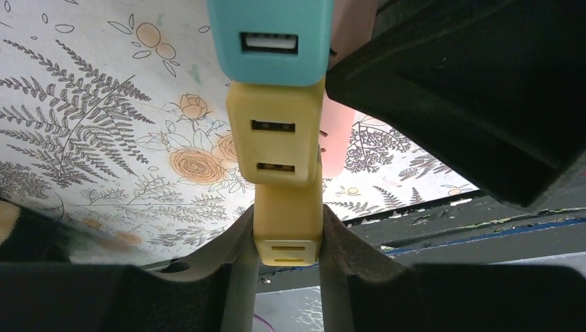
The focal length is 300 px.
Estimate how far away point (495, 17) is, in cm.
6.2
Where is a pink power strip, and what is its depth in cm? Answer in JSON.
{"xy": [358, 19], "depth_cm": 10.1}
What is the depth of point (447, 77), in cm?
8.0
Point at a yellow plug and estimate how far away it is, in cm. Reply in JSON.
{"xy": [273, 112], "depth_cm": 7.7}
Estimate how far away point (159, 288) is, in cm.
4.4
